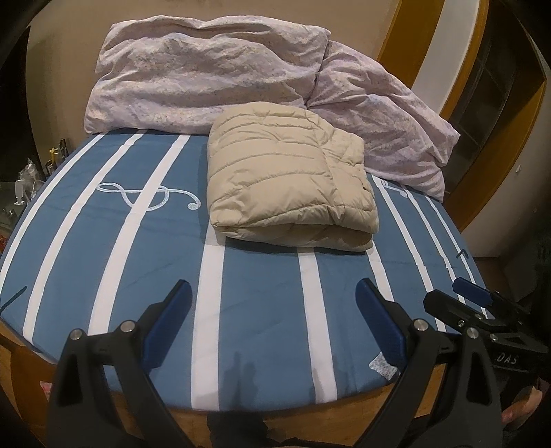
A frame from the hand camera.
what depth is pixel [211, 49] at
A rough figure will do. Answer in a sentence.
Pixel [211, 49] sits about 35 cm away.
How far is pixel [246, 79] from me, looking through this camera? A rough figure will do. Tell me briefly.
41 cm or so.
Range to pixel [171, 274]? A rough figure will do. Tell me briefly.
24 cm or so.
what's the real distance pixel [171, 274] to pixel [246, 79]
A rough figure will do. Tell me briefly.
Somewhere around 45 cm.
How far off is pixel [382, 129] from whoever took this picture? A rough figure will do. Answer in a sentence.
I'd estimate 48 cm.
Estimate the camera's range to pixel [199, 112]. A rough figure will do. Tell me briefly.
Approximately 44 cm.
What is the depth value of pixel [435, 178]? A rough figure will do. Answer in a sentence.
That's 58 cm.
